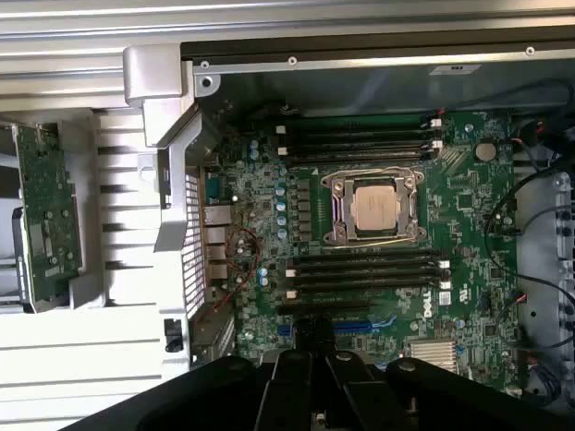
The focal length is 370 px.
Am I right that the ram at (44, 228) is closer to the camera than the motherboard at (462, 181), or not?
Yes.
what depth is the surface at (55, 424) at
[m]
Around 0.374 m.
How far into the scene is the processor at (373, 207), counting from the camera? [m]
Around 0.355 m.
Give me the depth of the surface at (80, 12). [m]
Around 0.372 m.
The surface at (124, 361) is how far from the camera? [m]
Around 0.373 m.
How far does the camera sit from the surface at (303, 399)? [m]
Around 0.081 m.
How far do you reckon the ram at (44, 228) is from the motherboard at (462, 181)? [m]
Around 0.390 m.
